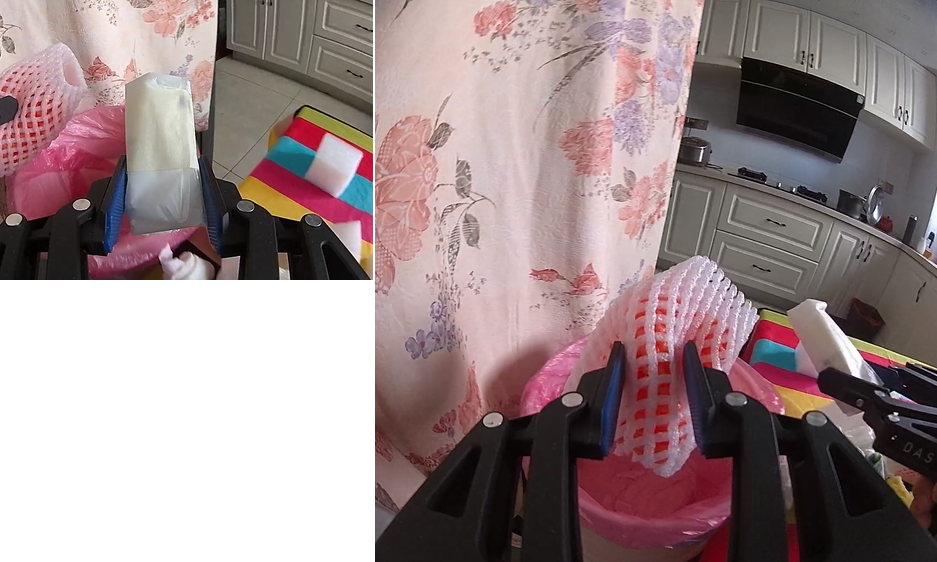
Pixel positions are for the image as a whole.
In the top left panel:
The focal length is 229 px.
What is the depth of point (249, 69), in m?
1.801
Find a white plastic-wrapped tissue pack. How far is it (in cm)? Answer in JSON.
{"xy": [160, 132], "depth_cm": 11.2}
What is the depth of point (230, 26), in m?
1.800
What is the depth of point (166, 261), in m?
0.167
